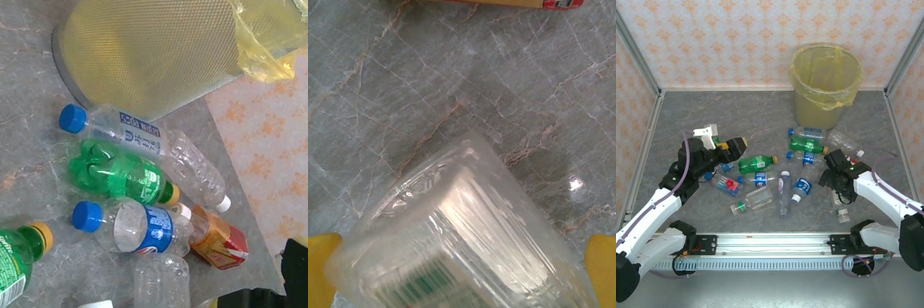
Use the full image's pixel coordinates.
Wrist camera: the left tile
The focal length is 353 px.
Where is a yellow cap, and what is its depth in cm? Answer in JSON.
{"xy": [43, 236], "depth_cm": 31.3}
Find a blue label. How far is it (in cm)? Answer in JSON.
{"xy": [158, 228], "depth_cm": 38.9}
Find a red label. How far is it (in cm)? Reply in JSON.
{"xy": [215, 238], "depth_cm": 47.2}
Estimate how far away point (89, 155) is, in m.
0.392
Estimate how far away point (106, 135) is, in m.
0.422
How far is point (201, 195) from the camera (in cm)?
54.0
